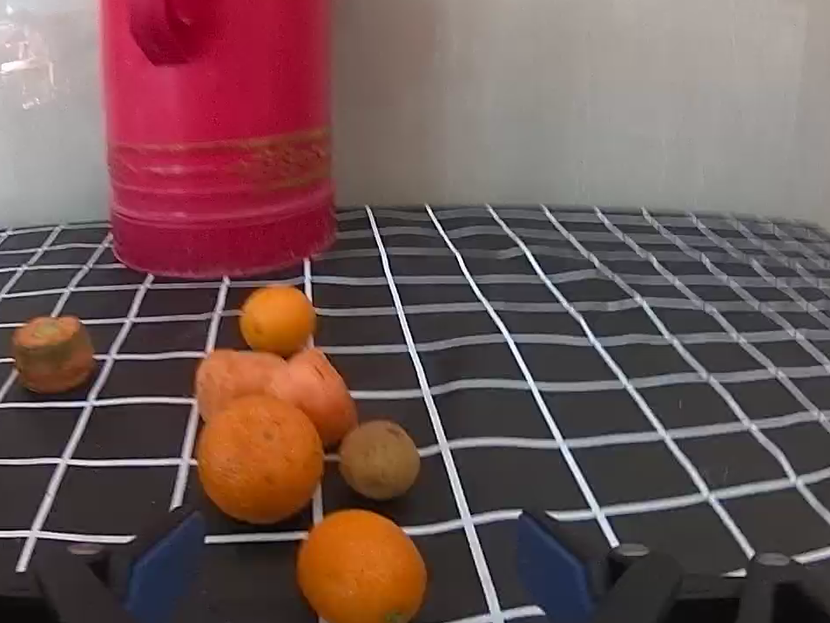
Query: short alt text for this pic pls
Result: Gripper facing produce on a checked cloth
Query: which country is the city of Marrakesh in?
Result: Marrakesh is in Morocco.
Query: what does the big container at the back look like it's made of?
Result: It looks like painted metal, with some of the finish worn along the band.
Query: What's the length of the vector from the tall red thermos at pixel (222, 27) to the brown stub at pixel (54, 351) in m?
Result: Approximately 0.181 metres.
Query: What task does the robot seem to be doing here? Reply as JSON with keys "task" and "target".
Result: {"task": "reaching in to pick up an item", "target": "probably the orange fruit between the jaws"}
